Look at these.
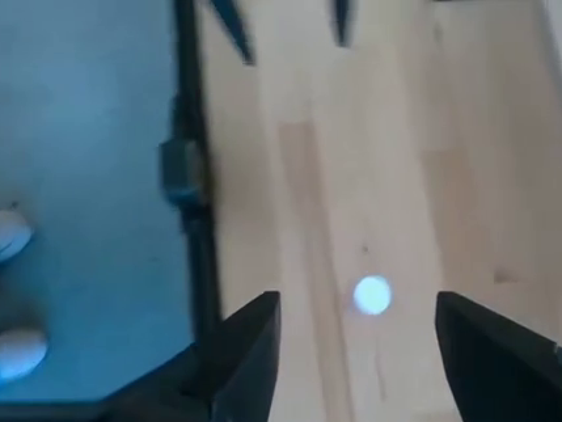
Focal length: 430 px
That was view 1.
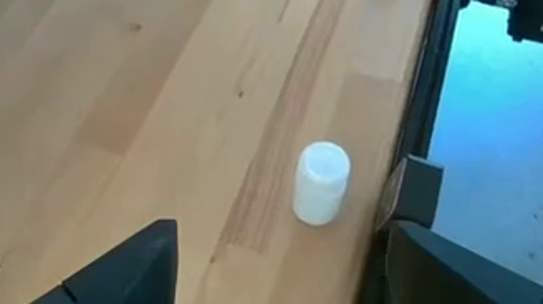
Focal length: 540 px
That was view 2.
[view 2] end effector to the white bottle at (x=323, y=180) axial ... 207mm
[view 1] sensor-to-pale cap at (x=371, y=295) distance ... 308mm
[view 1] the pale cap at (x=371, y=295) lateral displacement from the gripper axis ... 22mm right
